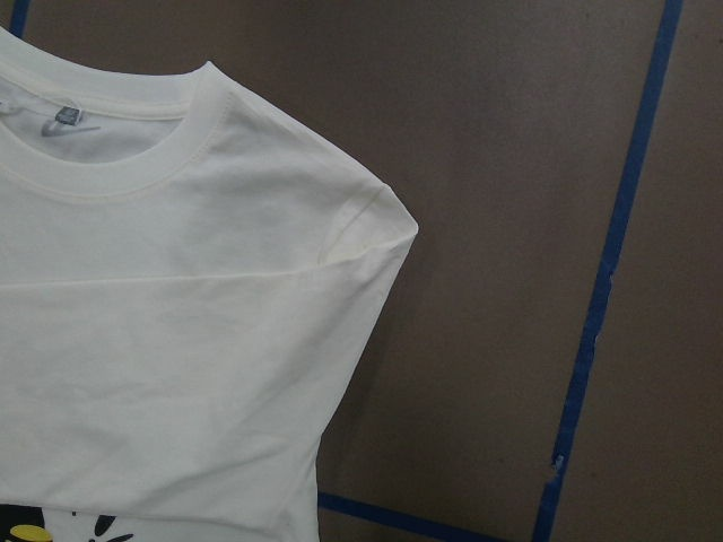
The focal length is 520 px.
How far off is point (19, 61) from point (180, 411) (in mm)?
252

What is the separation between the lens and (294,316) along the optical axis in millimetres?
325

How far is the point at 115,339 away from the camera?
13.10 inches

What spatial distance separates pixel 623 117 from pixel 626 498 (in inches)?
8.95

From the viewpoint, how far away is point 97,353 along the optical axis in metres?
0.333

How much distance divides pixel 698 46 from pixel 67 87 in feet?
1.288

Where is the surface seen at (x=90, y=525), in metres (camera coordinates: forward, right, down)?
(0.328, -0.172, 0.162)

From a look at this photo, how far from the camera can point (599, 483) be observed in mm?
312

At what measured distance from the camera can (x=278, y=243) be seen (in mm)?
328

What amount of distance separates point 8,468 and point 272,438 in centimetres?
17.4

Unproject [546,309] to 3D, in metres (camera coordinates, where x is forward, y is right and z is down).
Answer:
(0.315, 0.110, 0.025)

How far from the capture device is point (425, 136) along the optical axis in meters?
0.321

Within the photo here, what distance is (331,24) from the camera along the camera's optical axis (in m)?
0.326

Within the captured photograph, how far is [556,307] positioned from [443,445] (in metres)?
0.108

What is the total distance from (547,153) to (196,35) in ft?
0.761

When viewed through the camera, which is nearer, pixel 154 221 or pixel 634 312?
pixel 634 312

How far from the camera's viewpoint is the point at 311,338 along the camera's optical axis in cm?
32.4

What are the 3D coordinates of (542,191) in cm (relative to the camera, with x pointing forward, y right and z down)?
(31.5, 10.8, -4.7)

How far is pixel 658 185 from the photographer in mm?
310
